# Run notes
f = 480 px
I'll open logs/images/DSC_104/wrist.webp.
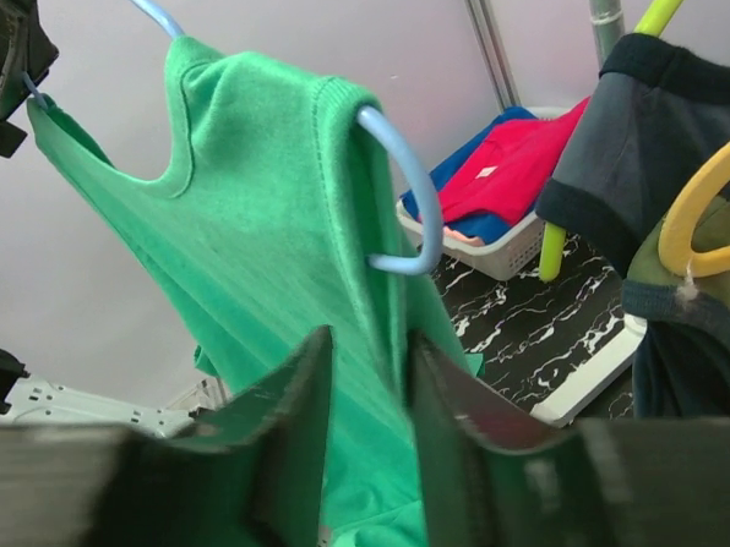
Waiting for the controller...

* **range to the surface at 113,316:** 80.3 cm
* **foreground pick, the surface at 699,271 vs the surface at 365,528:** the surface at 699,271
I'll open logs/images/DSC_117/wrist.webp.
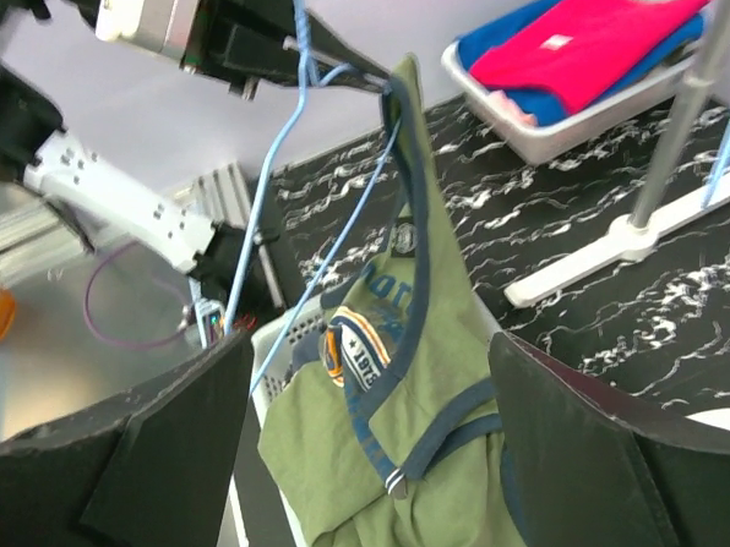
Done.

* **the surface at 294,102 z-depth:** 83.8 cm
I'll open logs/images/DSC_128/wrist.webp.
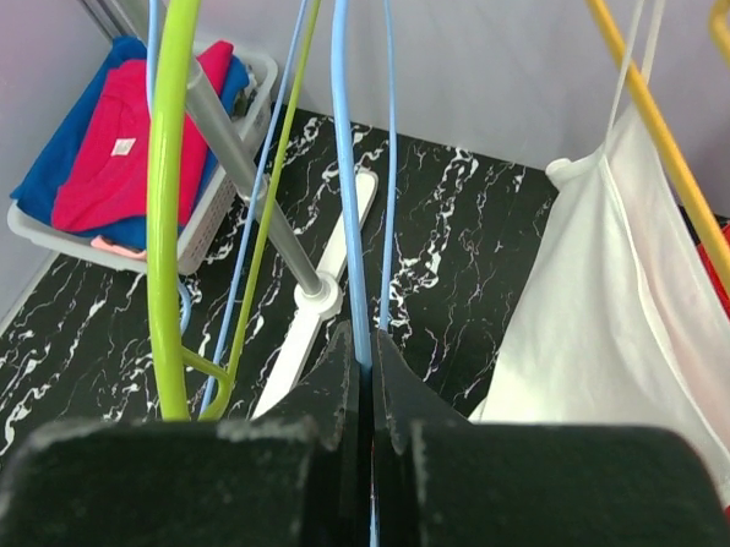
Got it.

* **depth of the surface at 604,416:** 38.9 cm
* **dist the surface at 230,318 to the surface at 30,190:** 31.0 cm
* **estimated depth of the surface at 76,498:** 3.2 cm
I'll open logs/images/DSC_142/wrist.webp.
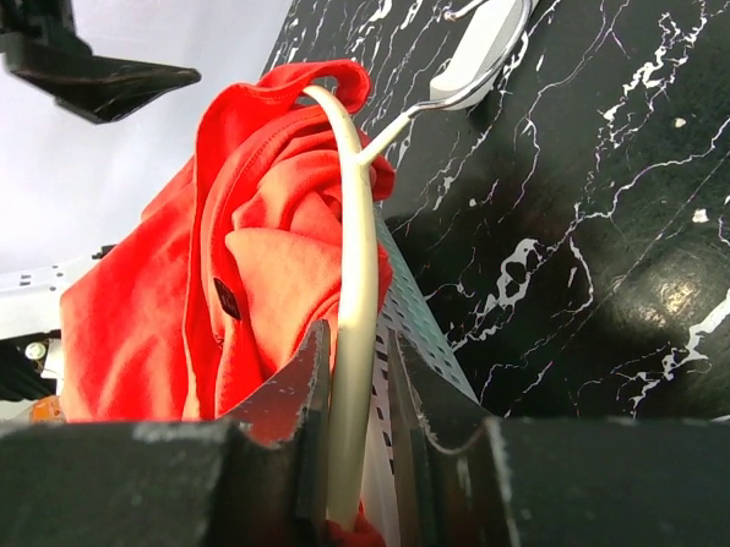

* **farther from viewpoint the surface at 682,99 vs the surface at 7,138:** the surface at 7,138
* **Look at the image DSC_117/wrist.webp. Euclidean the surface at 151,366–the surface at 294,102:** 49.3 cm
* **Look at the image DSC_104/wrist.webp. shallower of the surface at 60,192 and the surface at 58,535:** the surface at 58,535
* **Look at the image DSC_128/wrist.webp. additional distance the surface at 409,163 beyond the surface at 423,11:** 18.0 cm
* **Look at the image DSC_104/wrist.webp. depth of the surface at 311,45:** 76.6 cm
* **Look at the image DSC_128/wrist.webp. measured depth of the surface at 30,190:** 62.4 cm
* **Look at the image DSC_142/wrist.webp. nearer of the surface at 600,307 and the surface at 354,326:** the surface at 354,326
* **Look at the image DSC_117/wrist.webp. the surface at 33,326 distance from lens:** 78.0 cm
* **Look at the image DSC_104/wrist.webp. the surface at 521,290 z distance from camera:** 71.5 cm
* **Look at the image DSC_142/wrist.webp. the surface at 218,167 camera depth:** 27.0 cm
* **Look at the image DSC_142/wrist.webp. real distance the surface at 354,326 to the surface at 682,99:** 20.5 cm
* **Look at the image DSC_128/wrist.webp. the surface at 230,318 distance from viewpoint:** 62.8 cm
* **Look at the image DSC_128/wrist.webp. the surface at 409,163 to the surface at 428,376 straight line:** 30.4 cm
